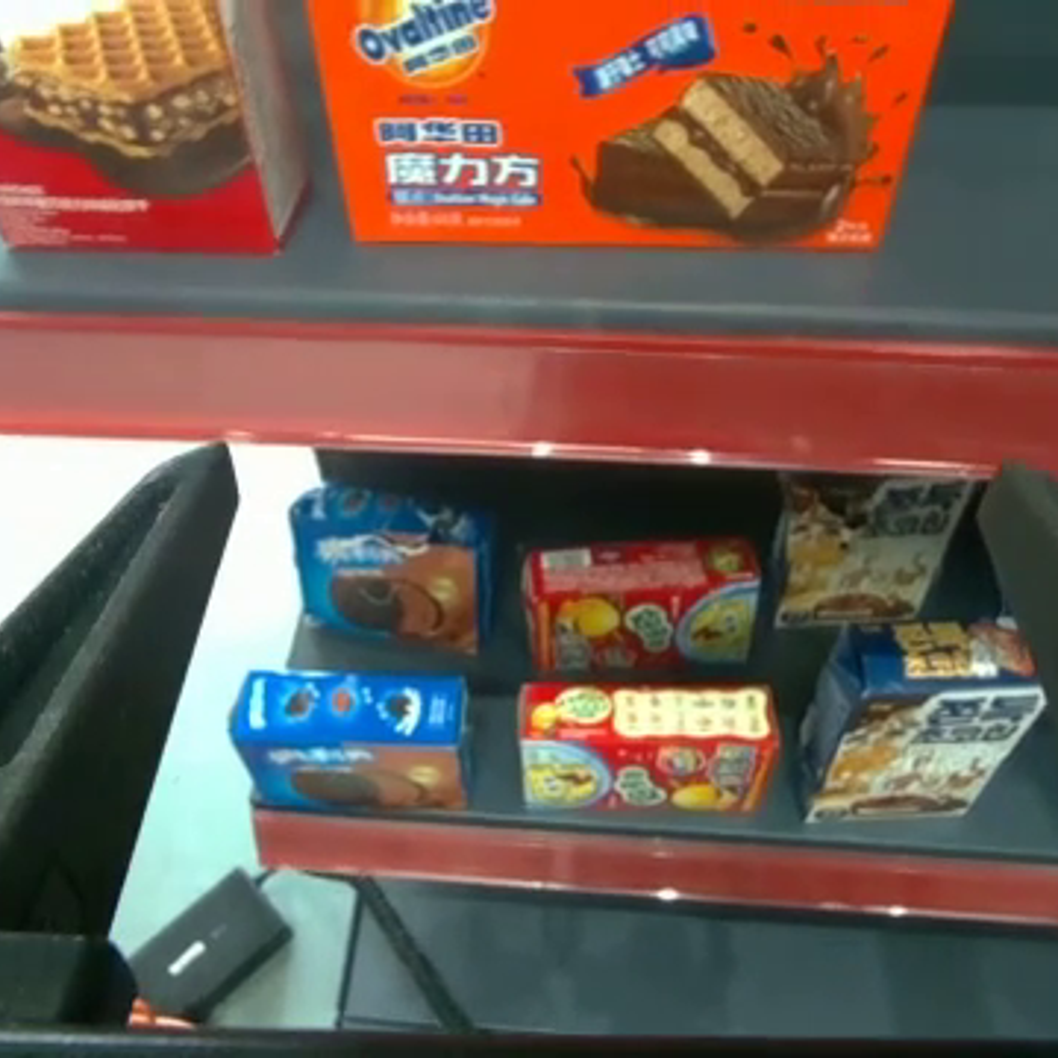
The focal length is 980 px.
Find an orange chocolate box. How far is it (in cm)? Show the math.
Location: (636, 119)
Endpoints: (333, 124), (915, 124)
Span in pixels = 915 − 333 = 582 px
Real span ≈ 16.6 cm
Depth = focal length × real span / span in pixels = 980 × 16.6 / 582 = 28.0 cm
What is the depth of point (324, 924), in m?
0.970
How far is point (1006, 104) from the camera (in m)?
0.372
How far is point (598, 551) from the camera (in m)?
0.603
